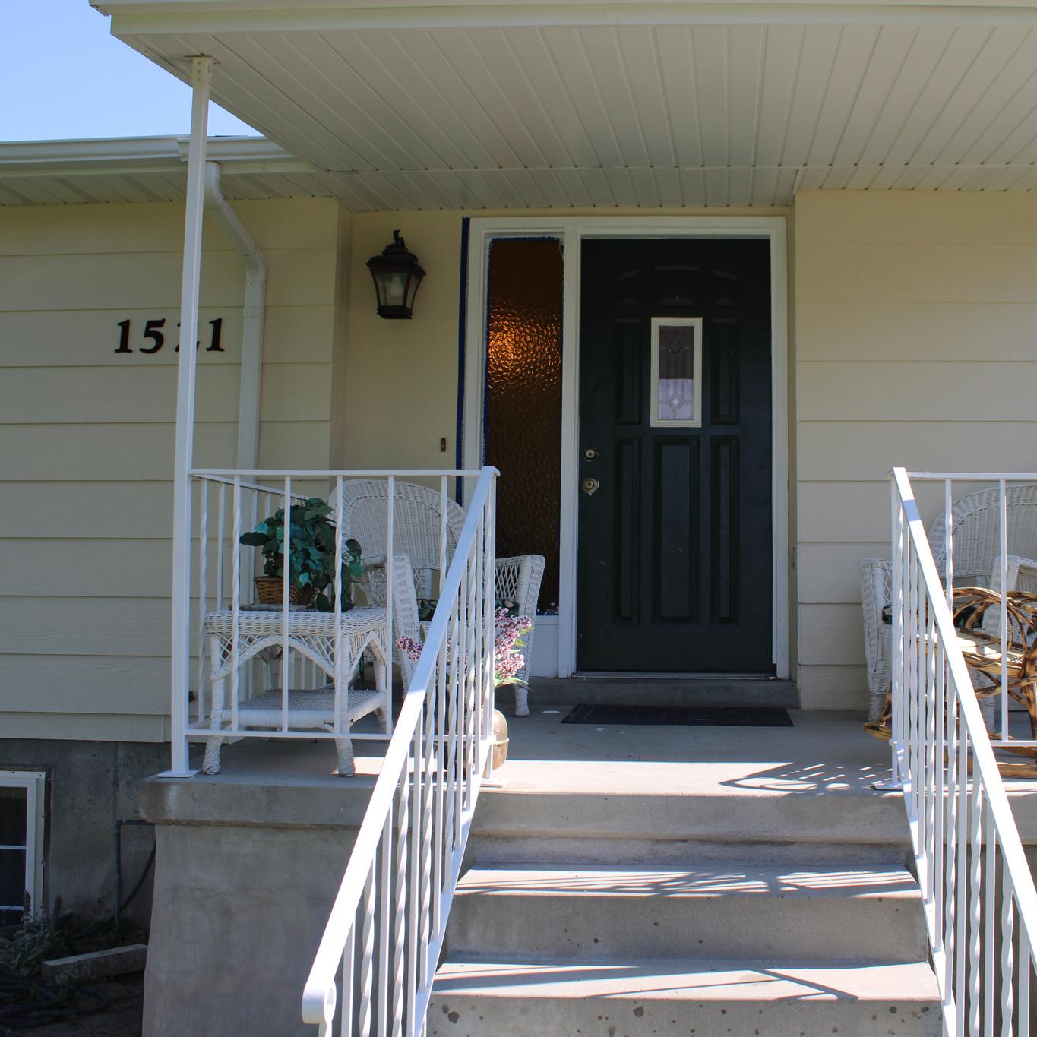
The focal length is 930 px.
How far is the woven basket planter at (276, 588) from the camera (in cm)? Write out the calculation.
Edge pixels: (256, 588), (317, 592)
Actual span ≈ 17.7 cm
Span in pixels = √((317 − 256)² + (592 − 588)²) = 61 px
Distance = focal length × actual span / span in pixels = 930 × 17.7 / 61 = 269.9 cm
